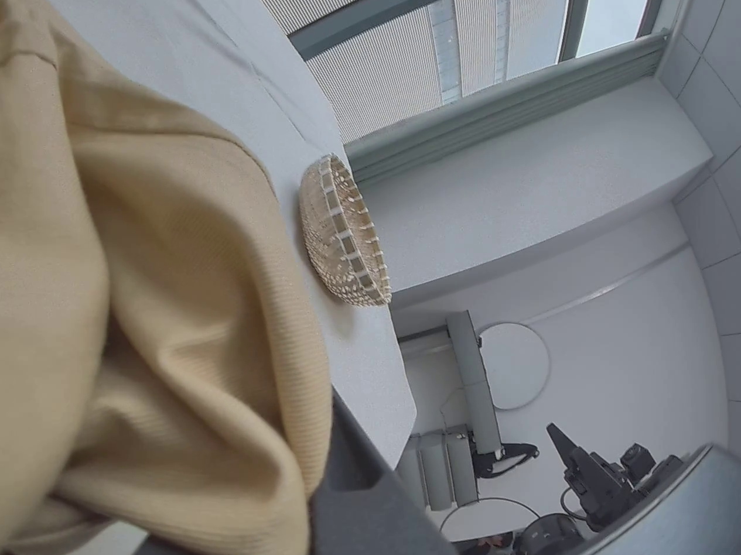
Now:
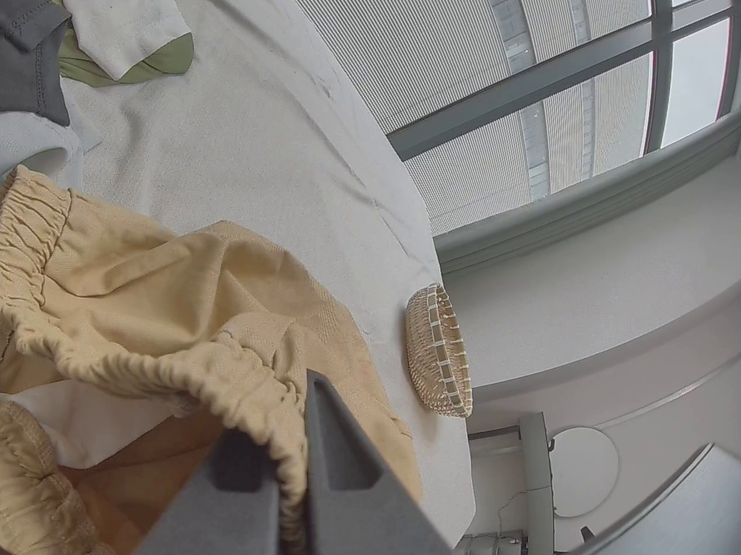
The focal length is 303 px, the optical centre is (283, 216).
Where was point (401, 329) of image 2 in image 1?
[292, 204]
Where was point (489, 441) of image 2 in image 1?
[419, 342]
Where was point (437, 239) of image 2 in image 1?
[348, 145]
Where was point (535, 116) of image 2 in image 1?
[446, 19]
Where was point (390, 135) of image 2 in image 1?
[291, 34]
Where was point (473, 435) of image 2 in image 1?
[402, 338]
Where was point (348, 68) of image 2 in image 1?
out of view
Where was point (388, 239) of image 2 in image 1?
[275, 113]
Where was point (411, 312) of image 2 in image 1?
[304, 186]
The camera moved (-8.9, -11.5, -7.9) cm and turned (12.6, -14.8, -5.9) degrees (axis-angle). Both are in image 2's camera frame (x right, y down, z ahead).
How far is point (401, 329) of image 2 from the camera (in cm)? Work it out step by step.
Same point in image 1: (292, 204)
Lens distortion: too large to triangulate
Depth by eye ≈ 51.8 cm
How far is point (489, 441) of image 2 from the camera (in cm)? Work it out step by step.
Same point in image 1: (419, 342)
Lens distortion: too large to triangulate
Depth by eye ≈ 157.9 cm
